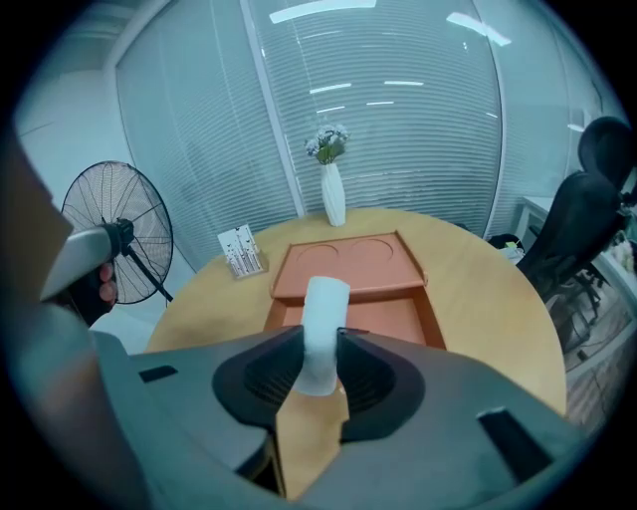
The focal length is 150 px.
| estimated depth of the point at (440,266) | 11.4 inches |
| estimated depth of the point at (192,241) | 36.3 inches |
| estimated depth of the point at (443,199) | 23.6 inches |
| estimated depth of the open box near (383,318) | 9.0 inches |
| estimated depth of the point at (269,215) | 29.6 inches |
